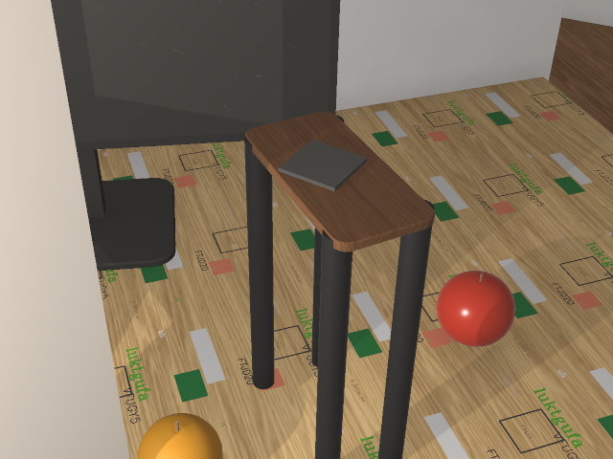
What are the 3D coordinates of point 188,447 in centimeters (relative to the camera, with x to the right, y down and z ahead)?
(-9.5, 17.6, 69.8)

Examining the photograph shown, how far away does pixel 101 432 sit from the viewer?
2.083 feet

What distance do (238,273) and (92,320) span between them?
15.71 inches

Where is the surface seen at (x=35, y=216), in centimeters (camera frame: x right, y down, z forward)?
(-15.8, -0.8, 50.6)

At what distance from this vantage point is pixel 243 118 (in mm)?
962

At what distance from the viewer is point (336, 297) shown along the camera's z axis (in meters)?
0.601

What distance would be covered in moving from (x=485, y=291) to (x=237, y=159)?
43.8 cm

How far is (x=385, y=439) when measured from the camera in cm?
74.2

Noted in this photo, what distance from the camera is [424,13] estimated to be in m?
1.215

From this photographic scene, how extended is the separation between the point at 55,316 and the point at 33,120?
0.461 ft

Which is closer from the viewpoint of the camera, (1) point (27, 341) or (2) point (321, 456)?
(1) point (27, 341)

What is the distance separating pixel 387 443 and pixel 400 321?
0.143 metres

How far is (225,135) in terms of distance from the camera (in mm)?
973

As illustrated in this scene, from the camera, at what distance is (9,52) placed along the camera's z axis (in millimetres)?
445

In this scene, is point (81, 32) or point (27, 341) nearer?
point (27, 341)

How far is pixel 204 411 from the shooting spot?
2.648ft

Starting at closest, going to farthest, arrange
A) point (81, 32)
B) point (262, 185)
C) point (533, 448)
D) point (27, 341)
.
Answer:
point (27, 341)
point (262, 185)
point (533, 448)
point (81, 32)

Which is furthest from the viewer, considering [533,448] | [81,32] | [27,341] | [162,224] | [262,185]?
[162,224]

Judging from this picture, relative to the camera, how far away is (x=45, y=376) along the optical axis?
0.575 m

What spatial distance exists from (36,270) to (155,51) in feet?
1.408

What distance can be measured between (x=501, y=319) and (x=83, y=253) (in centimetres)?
45.0

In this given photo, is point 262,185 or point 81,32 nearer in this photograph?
point 262,185

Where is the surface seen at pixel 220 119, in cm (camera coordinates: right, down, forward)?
(-9.5, -12.3, 95.9)
